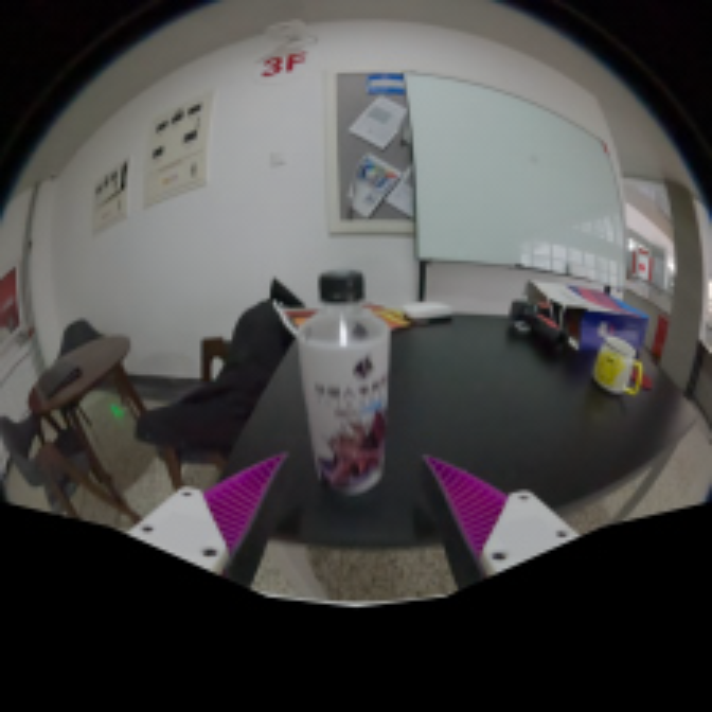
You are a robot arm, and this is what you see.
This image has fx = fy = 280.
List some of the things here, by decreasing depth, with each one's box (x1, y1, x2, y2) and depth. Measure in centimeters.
white poster: [385, 165, 413, 219], 120.6 cm
white poster: [350, 153, 400, 219], 117.6 cm
black chair: [137, 280, 302, 489], 61.1 cm
clear plastic bottle: [299, 270, 391, 493], 17.4 cm

